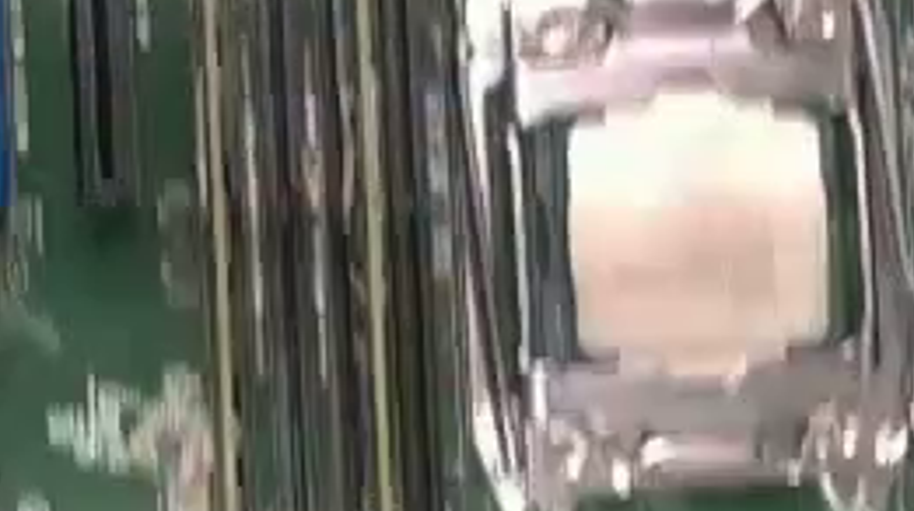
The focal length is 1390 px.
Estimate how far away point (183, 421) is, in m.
0.228
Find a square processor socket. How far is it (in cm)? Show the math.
Location: (698, 320)
Edge pixels: (463, 244), (904, 222)
Size in the image = sqrt((904 - 463)^2 + (244 - 222)^2) = 442 px
Real size ≈ 7.6 cm
Distance = focal length * real size / size in the image = 1390 * 7.6 / 442 = 23.9 cm
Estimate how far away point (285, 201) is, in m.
0.229
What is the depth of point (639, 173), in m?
0.230
